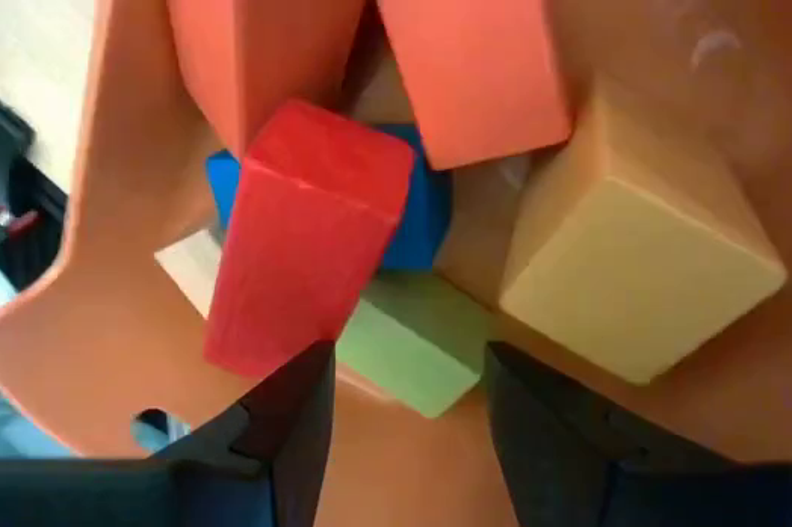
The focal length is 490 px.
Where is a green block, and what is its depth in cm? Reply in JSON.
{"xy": [417, 326], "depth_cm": 13.4}
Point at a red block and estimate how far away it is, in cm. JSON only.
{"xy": [318, 212], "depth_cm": 9.3}
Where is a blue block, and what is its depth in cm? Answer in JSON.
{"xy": [422, 231], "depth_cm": 12.2}
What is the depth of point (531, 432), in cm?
8.0
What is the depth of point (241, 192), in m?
0.093
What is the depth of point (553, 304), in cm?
8.3
